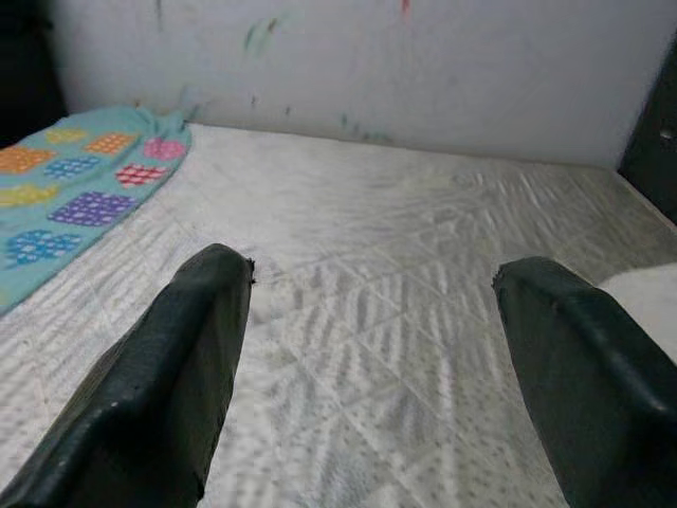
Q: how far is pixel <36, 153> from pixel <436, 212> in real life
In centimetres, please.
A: 96.2 centimeters
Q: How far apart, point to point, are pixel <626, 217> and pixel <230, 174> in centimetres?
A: 94.2 centimeters
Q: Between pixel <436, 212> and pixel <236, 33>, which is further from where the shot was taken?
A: pixel <236, 33>
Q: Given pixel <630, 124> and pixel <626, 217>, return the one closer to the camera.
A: pixel <626, 217>
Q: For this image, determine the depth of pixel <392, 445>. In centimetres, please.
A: 49.2 centimeters
